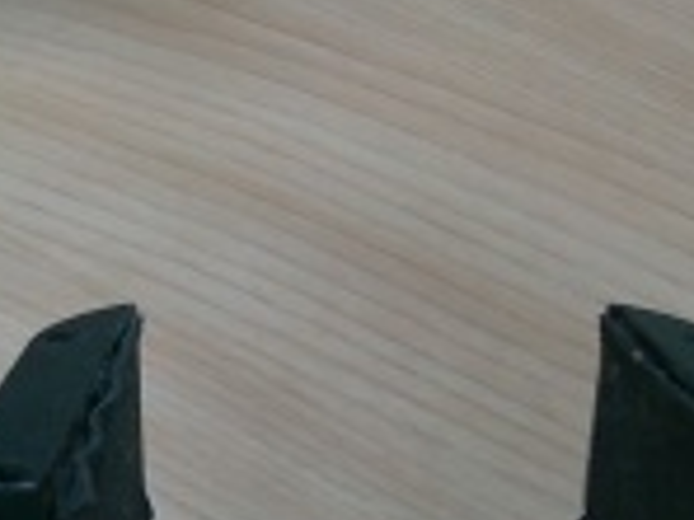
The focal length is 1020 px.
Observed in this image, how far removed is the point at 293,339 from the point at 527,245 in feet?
0.158

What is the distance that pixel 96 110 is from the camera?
196mm

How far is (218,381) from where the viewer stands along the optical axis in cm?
16.0

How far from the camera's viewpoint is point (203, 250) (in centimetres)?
17.7

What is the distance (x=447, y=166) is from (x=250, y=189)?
3.8 centimetres

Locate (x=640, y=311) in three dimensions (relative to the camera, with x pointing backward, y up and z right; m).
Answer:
(-0.101, -0.005, 0.028)

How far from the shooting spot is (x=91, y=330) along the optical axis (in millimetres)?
95

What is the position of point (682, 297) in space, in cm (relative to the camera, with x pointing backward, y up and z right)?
(-18.3, -0.7, 5.9)

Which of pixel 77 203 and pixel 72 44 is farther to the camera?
pixel 72 44

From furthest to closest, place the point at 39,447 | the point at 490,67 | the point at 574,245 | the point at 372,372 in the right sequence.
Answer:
the point at 490,67
the point at 574,245
the point at 372,372
the point at 39,447

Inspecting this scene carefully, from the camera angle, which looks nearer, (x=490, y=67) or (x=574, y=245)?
(x=574, y=245)

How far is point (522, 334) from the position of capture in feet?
0.570

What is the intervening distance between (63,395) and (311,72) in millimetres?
137

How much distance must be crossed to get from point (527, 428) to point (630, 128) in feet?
0.251

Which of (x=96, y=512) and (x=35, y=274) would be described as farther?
(x=35, y=274)

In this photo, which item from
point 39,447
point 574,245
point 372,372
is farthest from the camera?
point 574,245

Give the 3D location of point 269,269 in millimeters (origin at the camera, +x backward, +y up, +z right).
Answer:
(-176, -2, -14)

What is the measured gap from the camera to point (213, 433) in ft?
0.506

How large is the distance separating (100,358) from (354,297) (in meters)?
0.088

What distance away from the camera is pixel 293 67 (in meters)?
0.209

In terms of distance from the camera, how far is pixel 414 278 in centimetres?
17.8

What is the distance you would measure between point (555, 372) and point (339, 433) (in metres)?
0.038

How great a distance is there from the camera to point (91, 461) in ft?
0.264
